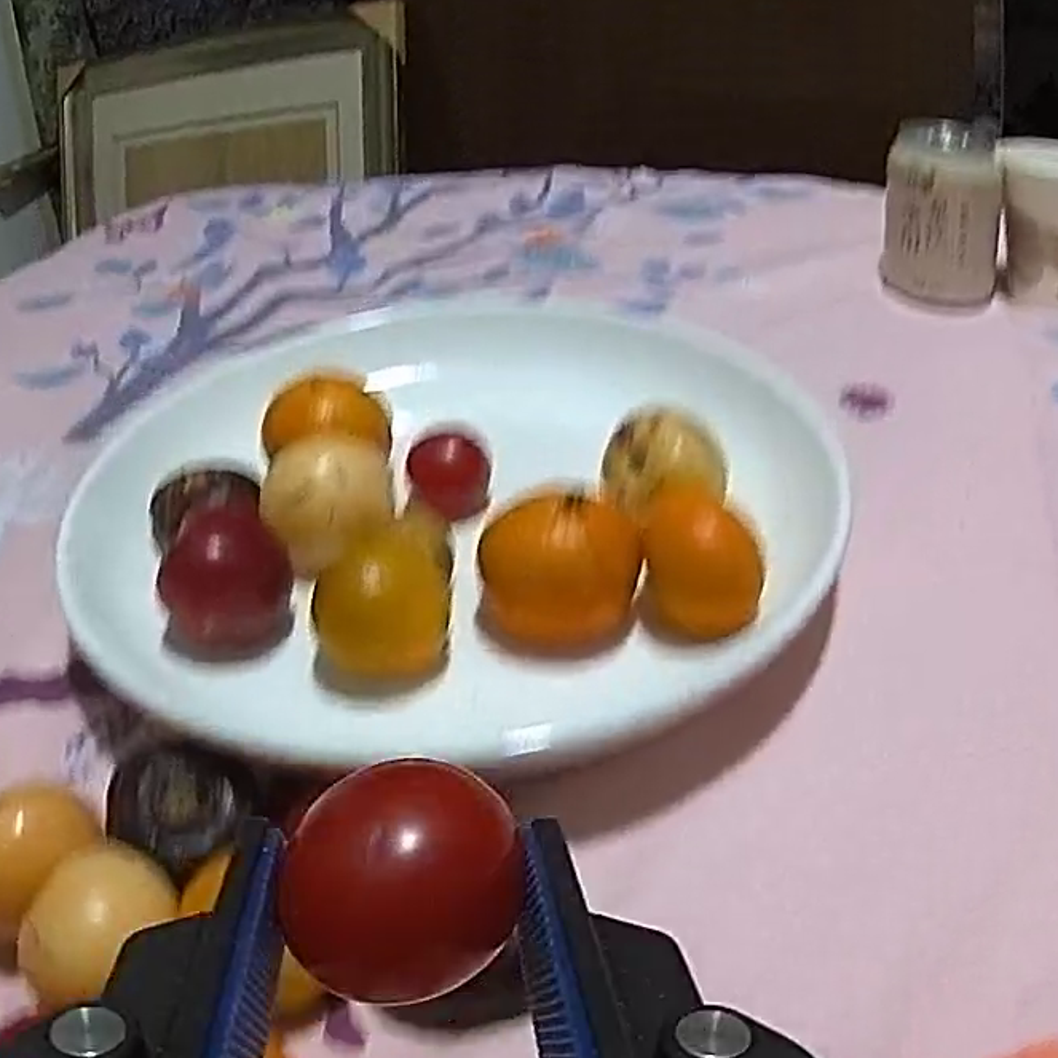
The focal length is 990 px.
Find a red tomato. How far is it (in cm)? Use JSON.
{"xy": [401, 870], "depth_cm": 10.7}
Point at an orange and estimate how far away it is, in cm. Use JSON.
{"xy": [702, 554], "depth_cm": 26.1}
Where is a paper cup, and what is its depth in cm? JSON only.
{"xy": [1057, 187], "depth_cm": 38.8}
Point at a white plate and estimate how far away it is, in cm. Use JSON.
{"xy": [543, 380], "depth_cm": 39.5}
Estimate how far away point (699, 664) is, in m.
0.263
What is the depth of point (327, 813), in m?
0.115
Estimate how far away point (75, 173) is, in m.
1.559
